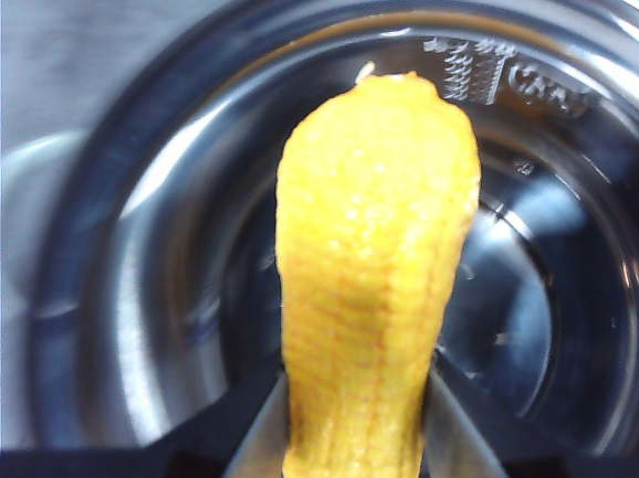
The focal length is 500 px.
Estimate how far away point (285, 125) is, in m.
0.194
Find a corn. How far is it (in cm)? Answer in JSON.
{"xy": [379, 167], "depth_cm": 9.1}
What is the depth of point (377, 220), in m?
0.091
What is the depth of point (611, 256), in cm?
21.0
